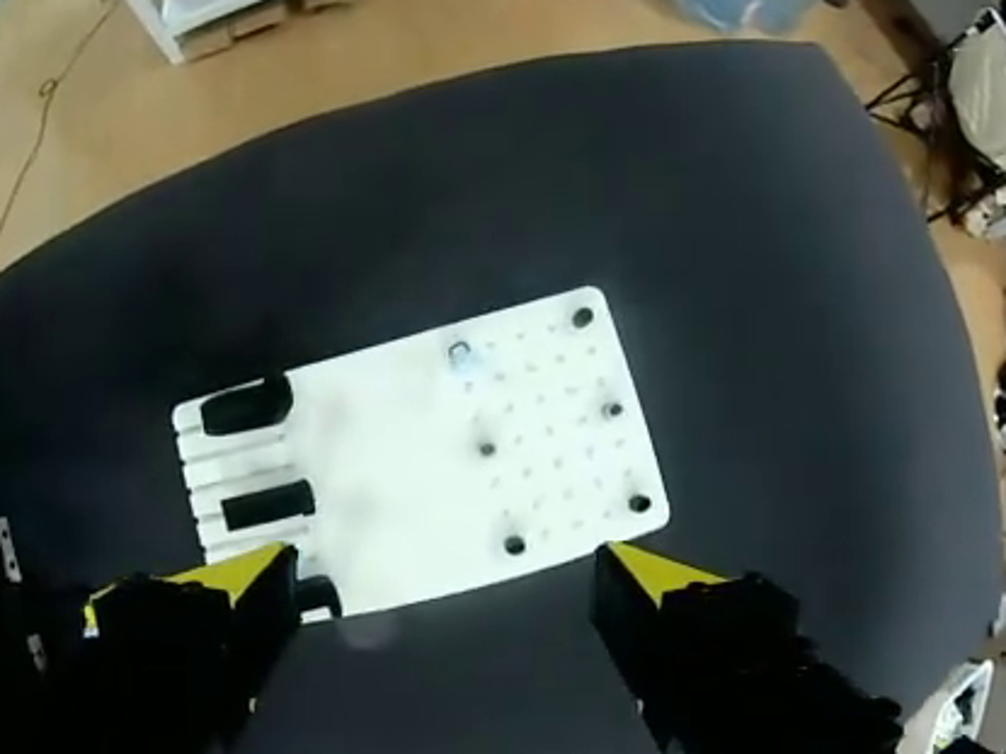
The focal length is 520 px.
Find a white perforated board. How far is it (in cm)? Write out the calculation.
Position in the image: (418, 517)
Edge pixels: (384, 346), (455, 593)
Span in pixels = sqrt((455 - 384)**2 + (593 - 346)**2) = 257 px
Actual span ~ 15.8 cm
Depth = focal length * actual span / span in pixels = 520 * 15.8 / 257 = 32.0 cm
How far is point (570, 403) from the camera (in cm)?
30.8
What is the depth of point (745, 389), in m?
0.316
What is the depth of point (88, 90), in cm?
125.3
